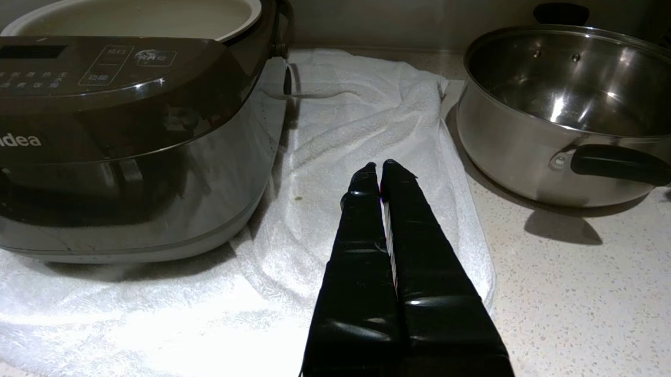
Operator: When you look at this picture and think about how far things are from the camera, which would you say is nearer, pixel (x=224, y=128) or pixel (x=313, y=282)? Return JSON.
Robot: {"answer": "pixel (x=224, y=128)"}
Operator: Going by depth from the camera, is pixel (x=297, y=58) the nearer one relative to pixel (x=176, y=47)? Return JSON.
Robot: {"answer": false}
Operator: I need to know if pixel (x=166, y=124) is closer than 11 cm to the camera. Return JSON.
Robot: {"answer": false}
